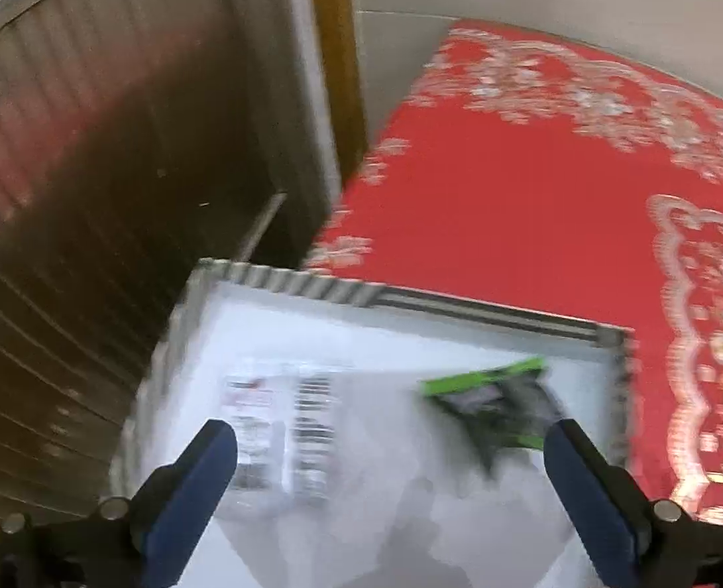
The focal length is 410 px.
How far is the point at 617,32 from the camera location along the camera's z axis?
1.322 feet

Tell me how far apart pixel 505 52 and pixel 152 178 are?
0.412 metres

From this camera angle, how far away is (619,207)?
25.5 centimetres

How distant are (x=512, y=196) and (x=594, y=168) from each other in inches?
3.57

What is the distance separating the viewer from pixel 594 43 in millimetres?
434

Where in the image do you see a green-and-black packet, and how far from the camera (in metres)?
[495, 404], 0.154 metres

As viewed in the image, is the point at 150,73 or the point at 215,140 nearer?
the point at 150,73

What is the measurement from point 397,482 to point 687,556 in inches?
5.50

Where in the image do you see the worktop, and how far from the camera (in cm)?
(528, 199), 26.3 cm

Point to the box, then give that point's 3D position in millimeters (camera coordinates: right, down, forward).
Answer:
(462,318), at (48, 12, 190)

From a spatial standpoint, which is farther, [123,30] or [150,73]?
[150,73]

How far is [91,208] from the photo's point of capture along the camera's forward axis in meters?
0.279

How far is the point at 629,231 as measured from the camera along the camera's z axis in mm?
243

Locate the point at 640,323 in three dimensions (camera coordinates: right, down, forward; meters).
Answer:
(0.169, 0.016, 0.204)

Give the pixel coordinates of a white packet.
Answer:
(279,437)

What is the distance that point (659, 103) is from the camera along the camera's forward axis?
0.345 meters

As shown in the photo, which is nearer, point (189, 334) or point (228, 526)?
point (228, 526)

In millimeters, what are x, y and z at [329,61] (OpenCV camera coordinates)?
(-54, -352, 543)

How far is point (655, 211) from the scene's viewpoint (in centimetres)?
25.2

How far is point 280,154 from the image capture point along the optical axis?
0.559 metres

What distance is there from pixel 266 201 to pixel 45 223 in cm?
34.7
